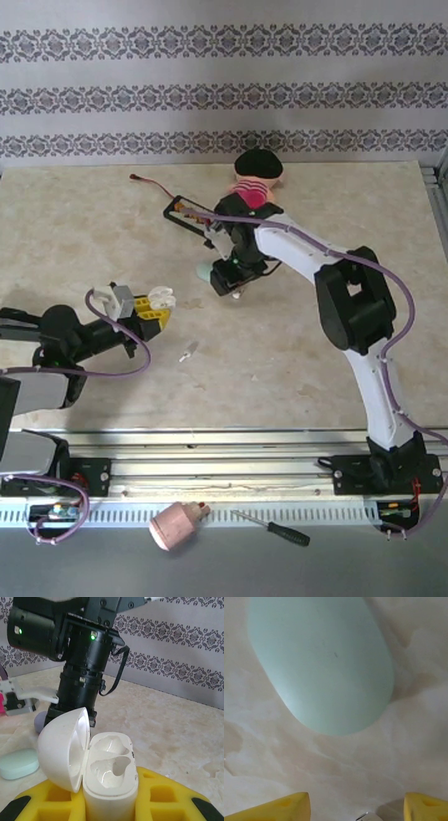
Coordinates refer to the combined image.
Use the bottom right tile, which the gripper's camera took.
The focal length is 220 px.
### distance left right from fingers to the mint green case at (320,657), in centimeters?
1.2 left

